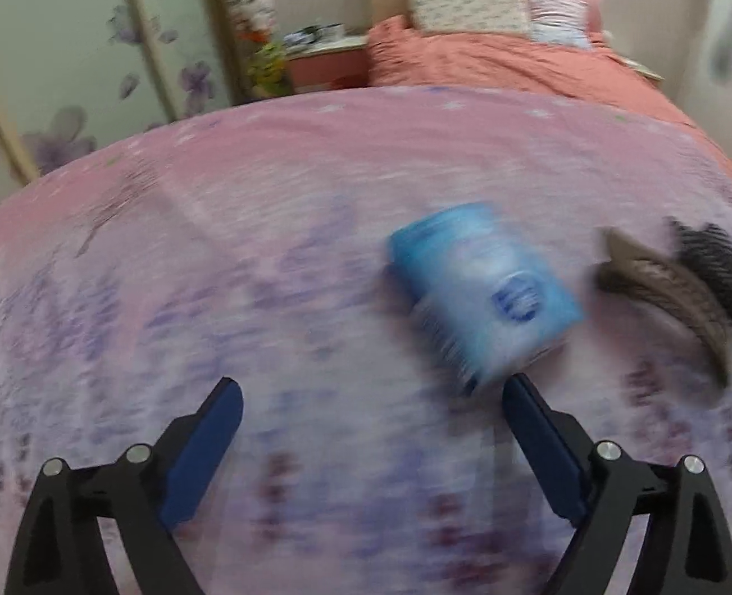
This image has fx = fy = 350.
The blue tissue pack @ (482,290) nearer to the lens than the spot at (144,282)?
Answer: yes
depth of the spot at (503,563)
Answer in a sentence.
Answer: In camera coordinates, the spot at (503,563) has a depth of 77 mm.
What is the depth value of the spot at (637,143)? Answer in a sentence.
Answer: The spot at (637,143) lies at roughly 210 mm from the camera.
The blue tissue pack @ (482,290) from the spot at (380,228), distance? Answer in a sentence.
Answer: The distance from the blue tissue pack @ (482,290) to the spot at (380,228) is 69 mm.
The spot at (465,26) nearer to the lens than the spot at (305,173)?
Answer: no
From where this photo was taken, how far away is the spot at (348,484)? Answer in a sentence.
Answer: Seen from the camera, the spot at (348,484) lies at a depth of 99 mm.
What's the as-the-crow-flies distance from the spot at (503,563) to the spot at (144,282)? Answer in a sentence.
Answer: distance from the spot at (503,563) to the spot at (144,282) is roughly 205 mm
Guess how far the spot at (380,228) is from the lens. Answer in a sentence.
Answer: The distance between the lens and the spot at (380,228) is 165 mm.
